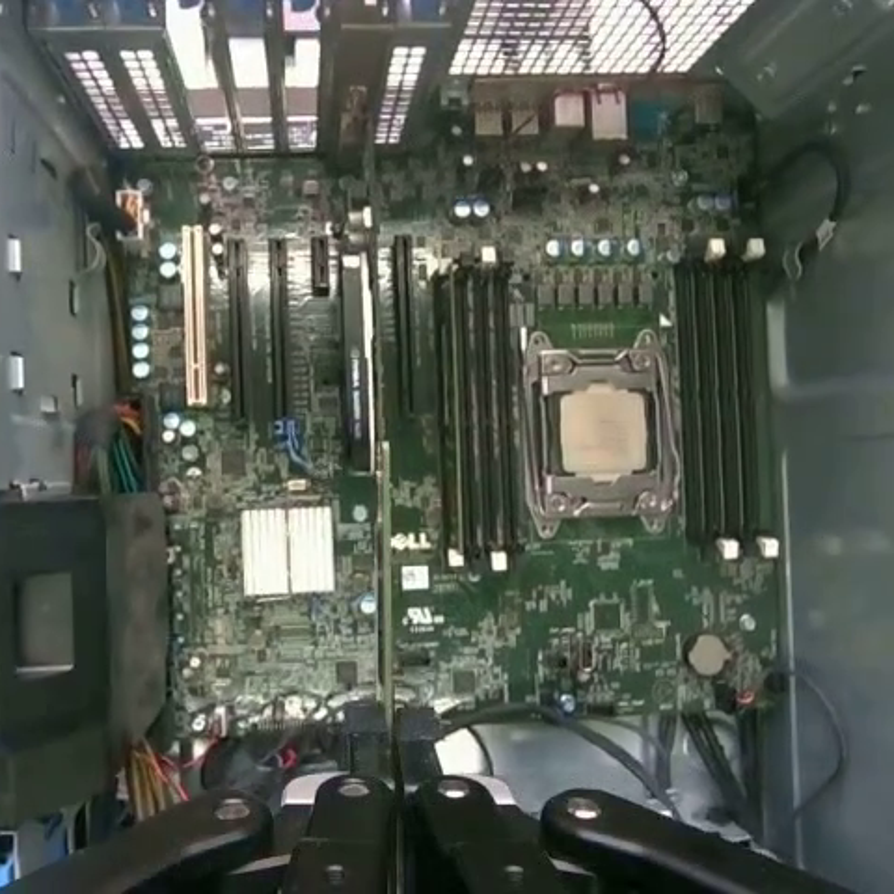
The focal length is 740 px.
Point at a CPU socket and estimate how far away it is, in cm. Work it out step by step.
Pixel: (602, 433)
Edges: (598, 350), (601, 517)
Size in the image = √((601 − 598)² + (517 − 350)²) = 167 px
Physical size ≈ 8.3 cm
Depth = focal length × physical size / size in the image = 740 × 8.3 / 167 = 36.8 cm
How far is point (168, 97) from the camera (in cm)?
30.5
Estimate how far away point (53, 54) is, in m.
0.27
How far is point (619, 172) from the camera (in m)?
0.37
